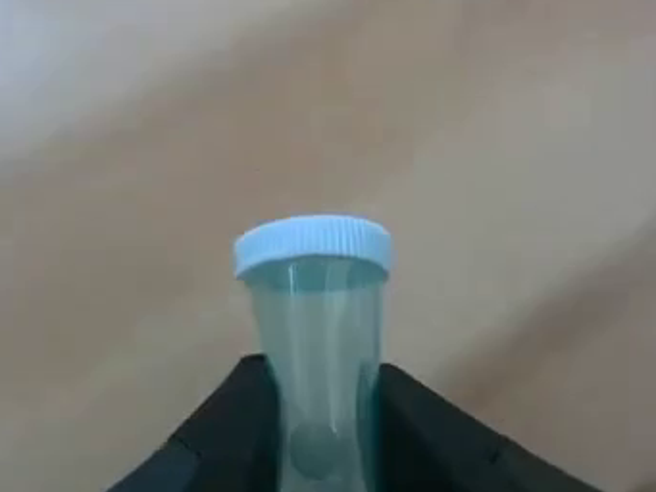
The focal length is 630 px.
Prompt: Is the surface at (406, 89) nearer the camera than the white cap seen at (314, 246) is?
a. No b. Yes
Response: a.

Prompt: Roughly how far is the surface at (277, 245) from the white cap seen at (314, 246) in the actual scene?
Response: 0.5 cm

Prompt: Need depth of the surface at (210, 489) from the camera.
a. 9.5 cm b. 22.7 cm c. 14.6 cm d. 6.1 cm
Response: d.

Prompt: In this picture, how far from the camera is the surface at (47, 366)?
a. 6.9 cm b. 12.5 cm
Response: b.

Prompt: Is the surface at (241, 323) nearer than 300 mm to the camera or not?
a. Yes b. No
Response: a.

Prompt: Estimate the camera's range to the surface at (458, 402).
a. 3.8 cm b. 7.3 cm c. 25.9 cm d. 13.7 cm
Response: d.

